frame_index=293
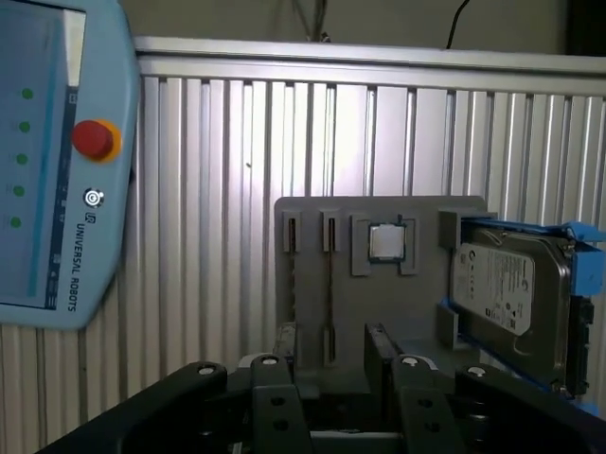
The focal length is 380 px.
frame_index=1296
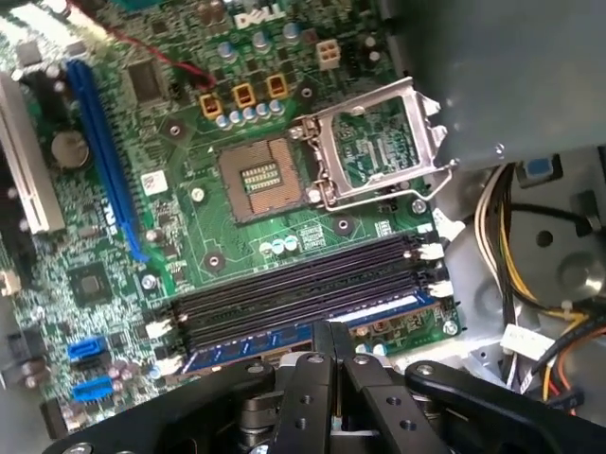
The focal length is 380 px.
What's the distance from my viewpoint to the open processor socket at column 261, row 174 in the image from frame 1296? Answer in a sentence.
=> Seen from the camera, the open processor socket at column 261, row 174 in the image from frame 1296 lies at a depth of 0.205 m.
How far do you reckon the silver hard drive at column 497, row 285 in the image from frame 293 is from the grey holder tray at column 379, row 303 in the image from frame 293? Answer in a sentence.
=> A string stretched from the silver hard drive at column 497, row 285 in the image from frame 293 to the grey holder tray at column 379, row 303 in the image from frame 293 would measure 0.113 m.
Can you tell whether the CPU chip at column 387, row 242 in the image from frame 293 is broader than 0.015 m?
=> Yes.
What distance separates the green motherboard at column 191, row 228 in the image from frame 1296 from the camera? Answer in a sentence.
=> From the lens, the green motherboard at column 191, row 228 in the image from frame 1296 is about 0.207 m away.
